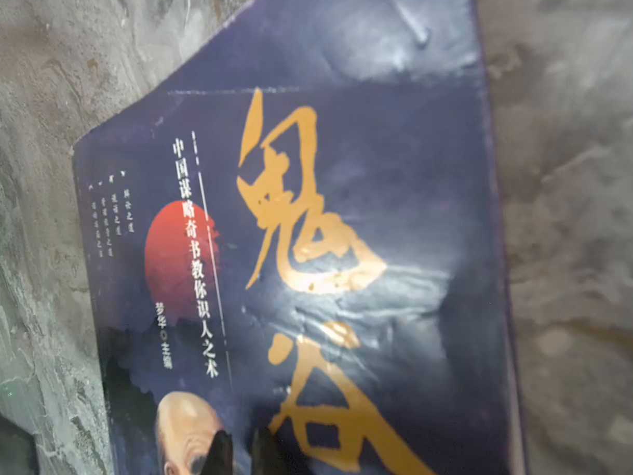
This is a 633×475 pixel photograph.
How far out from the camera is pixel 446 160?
0.246 ft

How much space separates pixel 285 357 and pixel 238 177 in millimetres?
46

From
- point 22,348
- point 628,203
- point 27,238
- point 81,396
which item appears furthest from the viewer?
point 22,348

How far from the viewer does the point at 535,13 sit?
0.242ft

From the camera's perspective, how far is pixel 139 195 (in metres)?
0.119

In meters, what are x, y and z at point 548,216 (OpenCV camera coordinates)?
(0.042, -0.003, 0.075)

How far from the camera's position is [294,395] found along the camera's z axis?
88 millimetres

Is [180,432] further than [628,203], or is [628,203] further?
[180,432]

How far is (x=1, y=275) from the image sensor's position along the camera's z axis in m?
0.228

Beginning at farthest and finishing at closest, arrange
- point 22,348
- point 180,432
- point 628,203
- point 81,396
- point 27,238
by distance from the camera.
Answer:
point 22,348
point 27,238
point 81,396
point 180,432
point 628,203

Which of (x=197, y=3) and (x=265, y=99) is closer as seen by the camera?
(x=265, y=99)

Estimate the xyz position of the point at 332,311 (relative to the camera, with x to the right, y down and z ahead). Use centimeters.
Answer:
(0.3, 1.6, 8.1)

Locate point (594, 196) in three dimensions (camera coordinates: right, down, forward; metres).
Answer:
(0.047, -0.006, 0.072)

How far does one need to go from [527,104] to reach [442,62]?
0.017 metres

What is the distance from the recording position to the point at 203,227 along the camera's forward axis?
3.93 inches

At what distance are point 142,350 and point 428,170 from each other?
11.0 centimetres

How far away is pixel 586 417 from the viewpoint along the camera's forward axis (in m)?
0.075

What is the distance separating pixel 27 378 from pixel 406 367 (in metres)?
0.276

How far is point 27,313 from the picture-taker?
207 millimetres

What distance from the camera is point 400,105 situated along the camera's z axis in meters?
0.074

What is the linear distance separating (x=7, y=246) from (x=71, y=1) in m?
0.170

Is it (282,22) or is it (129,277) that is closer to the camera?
(282,22)

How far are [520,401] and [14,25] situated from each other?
0.939ft
